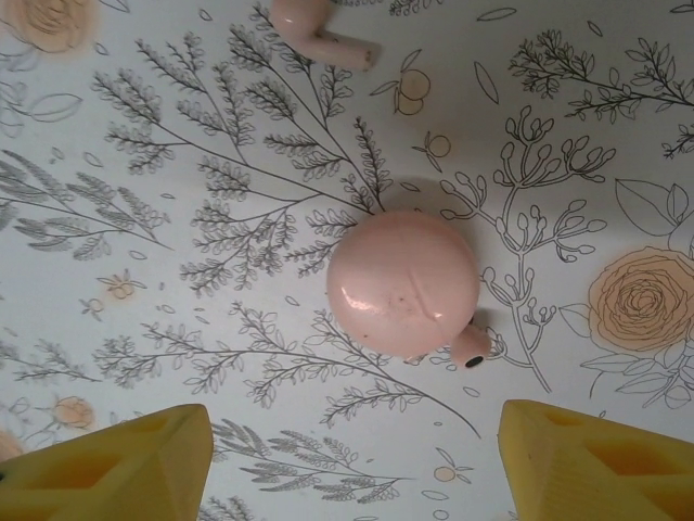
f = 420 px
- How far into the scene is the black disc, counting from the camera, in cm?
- not in frame
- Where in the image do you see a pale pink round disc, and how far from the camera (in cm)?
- 403,282, 13.0 cm
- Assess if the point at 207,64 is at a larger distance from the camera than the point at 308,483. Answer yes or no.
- no
